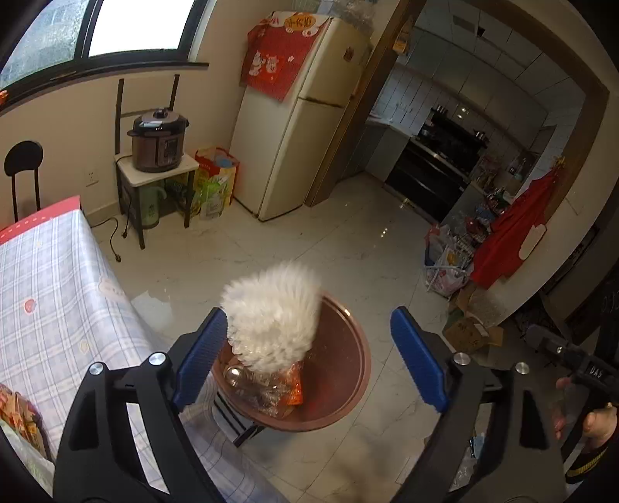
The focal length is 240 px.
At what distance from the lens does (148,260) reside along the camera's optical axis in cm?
105.8

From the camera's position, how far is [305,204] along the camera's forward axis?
1964 millimetres

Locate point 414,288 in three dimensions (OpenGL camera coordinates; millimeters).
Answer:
(814, -316, -1718)

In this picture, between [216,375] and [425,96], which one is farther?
[425,96]

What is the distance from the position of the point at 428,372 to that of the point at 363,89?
169.4 cm

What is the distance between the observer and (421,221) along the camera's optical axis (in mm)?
2743

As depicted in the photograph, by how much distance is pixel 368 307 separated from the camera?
1.414 metres

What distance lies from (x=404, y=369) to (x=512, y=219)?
120.8cm

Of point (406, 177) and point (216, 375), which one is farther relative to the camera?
point (406, 177)

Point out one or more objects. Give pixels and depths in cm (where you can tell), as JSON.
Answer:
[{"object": "white crumpled wad", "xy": [270, 313]}, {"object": "brown bin", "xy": [344, 387], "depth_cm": 35.8}, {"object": "checked worktop", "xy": [58, 294]}]

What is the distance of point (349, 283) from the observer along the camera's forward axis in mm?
1501

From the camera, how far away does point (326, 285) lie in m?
1.421

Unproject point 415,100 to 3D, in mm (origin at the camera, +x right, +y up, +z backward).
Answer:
(1480, 2080, -2631)

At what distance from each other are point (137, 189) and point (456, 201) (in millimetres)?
3090

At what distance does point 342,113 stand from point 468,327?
66.83 inches

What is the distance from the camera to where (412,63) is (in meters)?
2.216

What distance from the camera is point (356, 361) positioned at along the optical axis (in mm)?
371

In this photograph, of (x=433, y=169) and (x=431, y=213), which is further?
(x=431, y=213)
